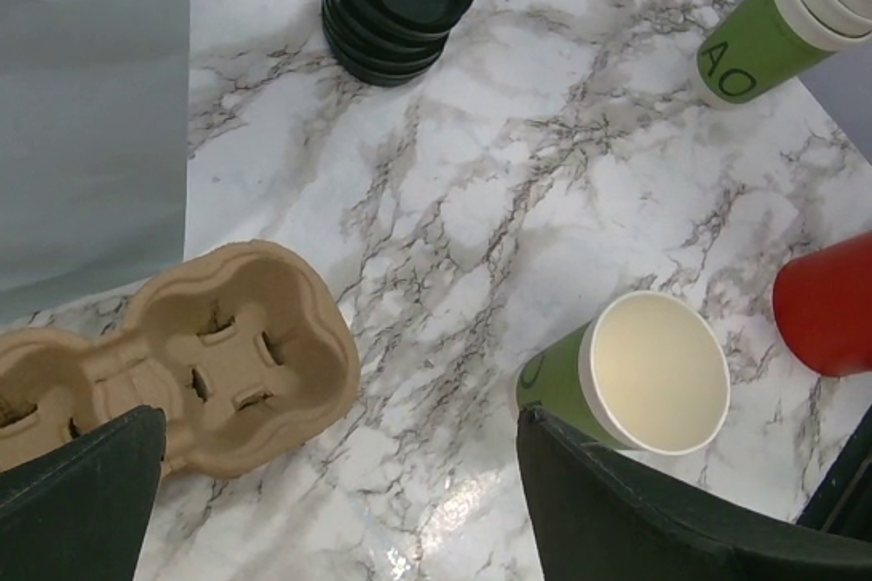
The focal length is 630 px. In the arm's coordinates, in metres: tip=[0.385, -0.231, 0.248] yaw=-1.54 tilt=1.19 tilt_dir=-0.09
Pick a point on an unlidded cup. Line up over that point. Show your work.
Unlidded cup: pixel (639, 377)
Spot straight below the gripper: (240, 486)
Error right in the picture ~ 0.196 m
Error up in the picture ~ 0.053 m
Picture right, in the arm's axes = (cos(yaw), sin(yaw)) = (cos(-1.54), sin(-1.54)) = (0.031, -1.000)
Picture up, in the arm's axes = (-sin(yaw), cos(yaw)) = (1.000, 0.031)
Move = error right * picture right + error up * picture up = 0.196 * (0.031, -1.000) + 0.053 * (1.000, 0.031) = (0.059, -0.194) m
New position = tip + move = (0.385, -0.231) + (0.059, -0.194) = (0.444, -0.425) m
Distance to move = sqrt(0.059**2 + (-0.194)**2) = 0.203 m
Lined up already (within 0.02 m)? 0.203 >= 0.02, so no
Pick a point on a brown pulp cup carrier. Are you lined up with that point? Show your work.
Brown pulp cup carrier: pixel (235, 342)
Spot straight below the gripper: (240, 486)
Error right in the picture ~ -0.010 m
Error up in the picture ~ 0.075 m
Picture right, in the arm's axes = (cos(yaw), sin(yaw)) = (cos(-1.54), sin(-1.54)) = (0.031, -1.000)
Picture up, in the arm's axes = (-sin(yaw), cos(yaw)) = (1.000, 0.031)
Move = error right * picture right + error up * picture up = -0.010 * (0.031, -1.000) + 0.075 * (1.000, 0.031) = (0.075, 0.012) m
New position = tip + move = (0.385, -0.231) + (0.075, 0.012) = (0.460, -0.219) m
Distance to move = sqrt(0.075**2 + 0.012**2) = 0.076 m
Lined up (within 0.02 m)? 0.076 >= 0.02, so no
